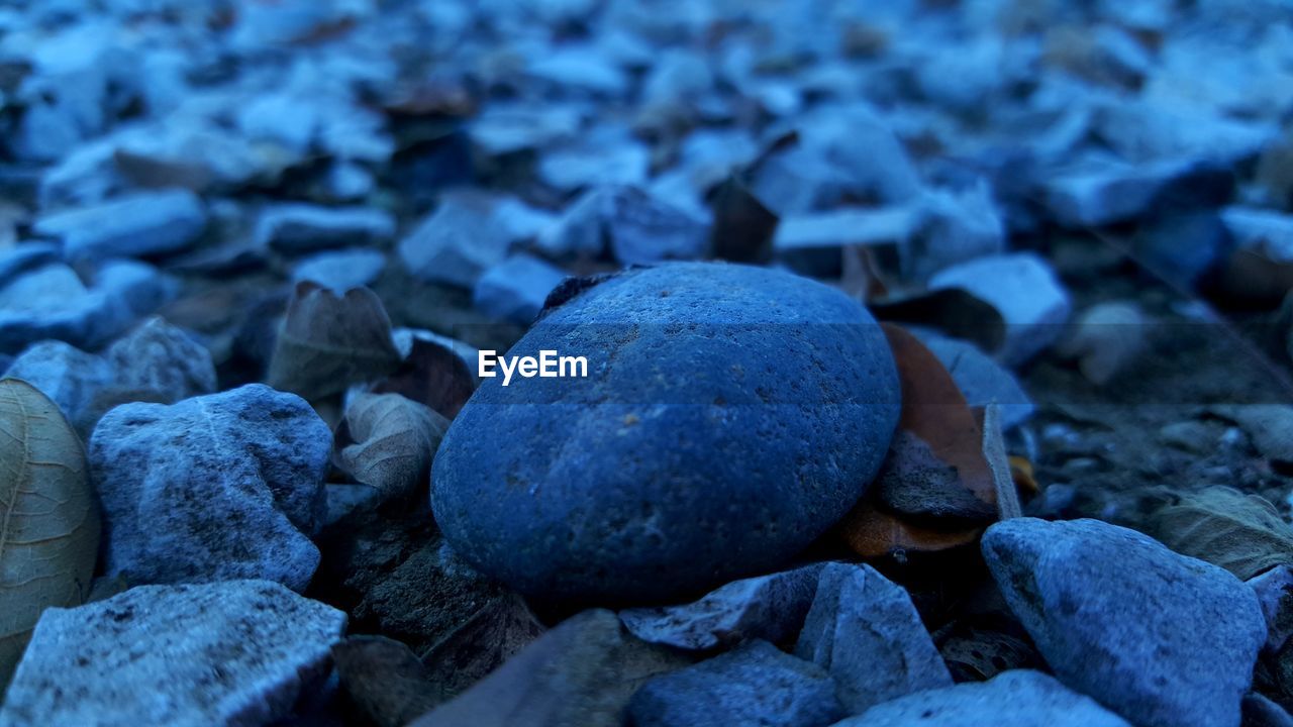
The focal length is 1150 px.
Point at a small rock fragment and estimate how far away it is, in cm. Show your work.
Pixel: (213, 488)
Endpoints: (100, 493), (322, 480)
Size in pixels = sqrt((322 - 100)^2 + (493 - 480)^2) = 222 px
Actual size ≈ 4.0 cm
Distance from the camera = focal length * actual size / size in pixels = 1150 * 4.0 / 222 = 20.7 cm
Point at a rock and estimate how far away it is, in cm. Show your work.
Pixel: (637, 418)
Endpoints: (439, 523), (886, 352)
Size in pixels = sqrt((886 - 439)^2 + (523 - 352)^2) = 479 px
Actual size ≈ 8.1 cm
Distance from the camera = focal length * actual size / size in pixels = 1150 * 8.1 / 479 = 19.4 cm
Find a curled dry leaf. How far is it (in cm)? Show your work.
Pixel: (924, 465)
Endpoints: (917, 551), (935, 357)
Size in pixels = sqrt((935 - 917)^2 + (551 - 357)^2) = 195 px
Actual size ≈ 3.7 cm
Distance from the camera = focal length * actual size / size in pixels = 1150 * 3.7 / 195 = 21.8 cm
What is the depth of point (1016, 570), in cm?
19.3
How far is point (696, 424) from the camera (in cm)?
19.1
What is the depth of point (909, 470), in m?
0.22
